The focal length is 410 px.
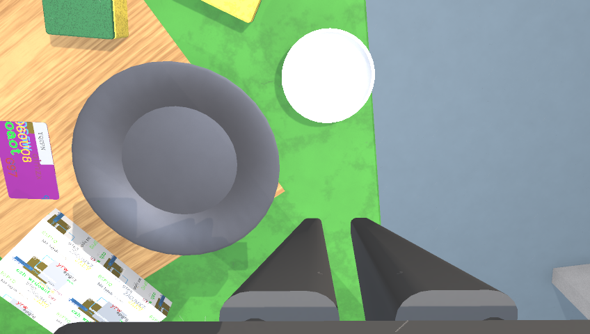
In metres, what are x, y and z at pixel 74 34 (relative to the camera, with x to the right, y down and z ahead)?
(-0.189, -0.113, 0.349)

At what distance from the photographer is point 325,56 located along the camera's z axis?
1.293 feet

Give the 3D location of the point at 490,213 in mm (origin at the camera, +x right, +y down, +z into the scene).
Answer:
(666, 158, 1393)

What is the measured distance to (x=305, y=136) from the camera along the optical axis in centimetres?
42.6

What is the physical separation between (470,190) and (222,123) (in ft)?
3.813

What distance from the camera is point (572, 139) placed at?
51.47 inches

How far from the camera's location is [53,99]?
16.05 inches

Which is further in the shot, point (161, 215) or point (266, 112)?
point (161, 215)

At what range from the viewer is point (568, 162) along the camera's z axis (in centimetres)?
133.4

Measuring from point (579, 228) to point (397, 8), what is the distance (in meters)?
0.997

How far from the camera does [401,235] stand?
1417 millimetres

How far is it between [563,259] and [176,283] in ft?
4.872

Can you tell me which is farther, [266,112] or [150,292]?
[150,292]

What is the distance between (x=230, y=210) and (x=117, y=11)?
0.721 feet

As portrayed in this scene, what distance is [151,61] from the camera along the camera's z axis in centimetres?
39.7

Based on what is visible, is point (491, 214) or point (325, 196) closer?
point (325, 196)

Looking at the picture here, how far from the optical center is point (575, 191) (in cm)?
137.1
